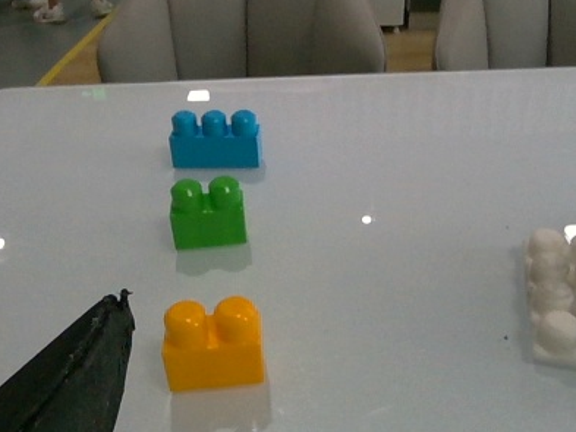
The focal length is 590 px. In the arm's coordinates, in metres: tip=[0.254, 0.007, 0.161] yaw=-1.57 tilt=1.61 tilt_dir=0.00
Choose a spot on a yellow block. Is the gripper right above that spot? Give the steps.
Yellow block: at (211, 341)
Going straight down, the gripper lands: below the image
Offset right in the image ≈ -0.059 m
Offset up in the image ≈ 0.195 m
Image right, in the arm's axes = (cos(yaw), sin(yaw)) = (cos(-1.57), sin(-1.57)) = (0.001, -1.000)
Image up, in the arm's axes = (-sin(yaw), cos(yaw)) = (1.000, 0.001)
Move = offset right × image right + offset up × image up = -0.059 × (0.001, -1.000) + 0.195 × (1.000, 0.001) = (0.195, 0.059) m
Goal = tip + move = (0.254, 0.007) + (0.195, 0.059) = (0.449, 0.066) m
Length of the move = √(0.195² + 0.059²) = 0.204 m
Lined up (within 0.02 m)? 0.204 ≥ 0.02, so no
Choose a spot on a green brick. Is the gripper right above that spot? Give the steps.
Green brick: at (208, 214)
Going straight down, the gripper lands: below the image
Offset right in the image ≈ -0.080 m
Offset up in the image ≈ 0.344 m
Image right, in the arm's axes = (cos(yaw), sin(yaw)) = (cos(-1.57), sin(-1.57)) = (0.001, -1.000)
Image up, in the arm's axes = (-sin(yaw), cos(yaw)) = (1.000, 0.001)
Move = offset right × image right + offset up × image up = -0.080 × (0.001, -1.000) + 0.344 × (1.000, 0.001) = (0.344, 0.080) m
Goal = tip + move = (0.254, 0.007) + (0.344, 0.080) = (0.598, 0.087) m
Length of the move = √(0.344² + 0.080²) = 0.353 m
Lined up (within 0.02 m)? 0.353 ≥ 0.02, so no
